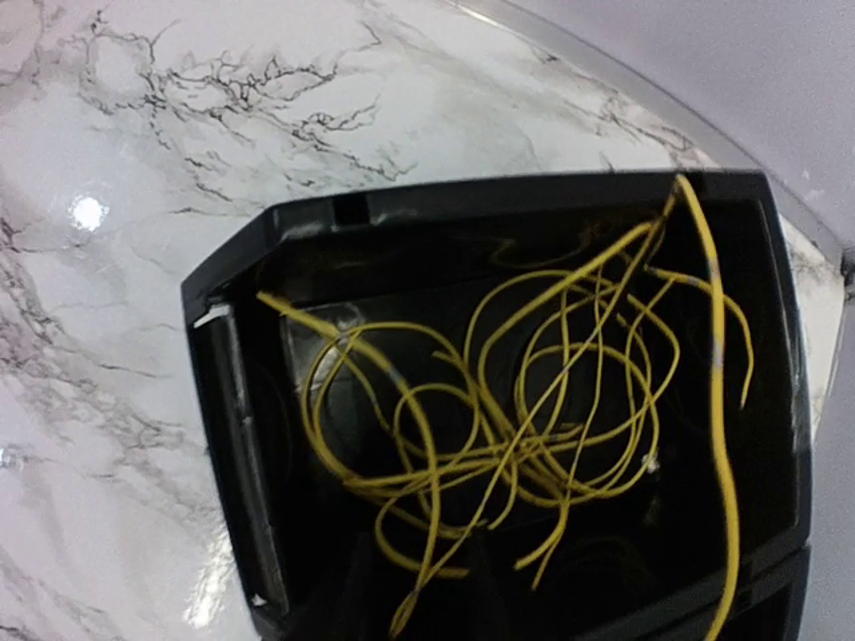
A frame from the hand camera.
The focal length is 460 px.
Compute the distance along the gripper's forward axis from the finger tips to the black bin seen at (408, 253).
Close to 4.9 cm.

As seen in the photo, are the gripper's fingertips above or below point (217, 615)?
In the photo, the gripper's fingertips are above point (217, 615).

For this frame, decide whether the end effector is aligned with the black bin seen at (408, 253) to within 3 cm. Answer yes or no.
No

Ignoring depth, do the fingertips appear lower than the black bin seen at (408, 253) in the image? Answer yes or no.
Yes.

